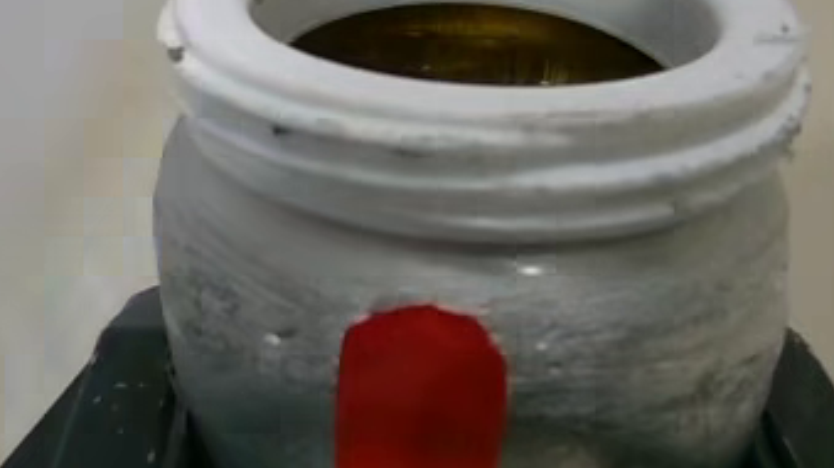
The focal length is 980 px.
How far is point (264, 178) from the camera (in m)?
0.058
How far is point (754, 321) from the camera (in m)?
0.062
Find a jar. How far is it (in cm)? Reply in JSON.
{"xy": [478, 385], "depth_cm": 5.6}
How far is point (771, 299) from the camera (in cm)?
6.4
